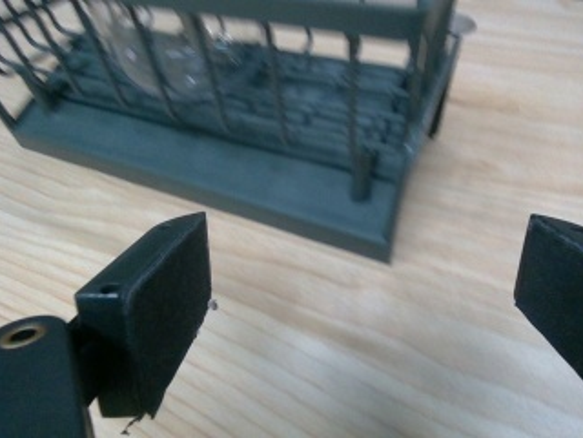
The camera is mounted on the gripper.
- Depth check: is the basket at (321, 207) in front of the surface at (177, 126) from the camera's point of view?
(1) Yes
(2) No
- 1
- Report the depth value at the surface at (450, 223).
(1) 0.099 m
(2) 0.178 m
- 2
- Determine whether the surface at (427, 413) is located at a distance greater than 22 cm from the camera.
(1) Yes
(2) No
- 2
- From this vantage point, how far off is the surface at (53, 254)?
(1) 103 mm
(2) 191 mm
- 2
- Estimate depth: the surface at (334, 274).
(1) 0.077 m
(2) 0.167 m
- 2
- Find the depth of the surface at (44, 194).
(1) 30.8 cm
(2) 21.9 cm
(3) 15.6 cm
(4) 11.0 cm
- 2
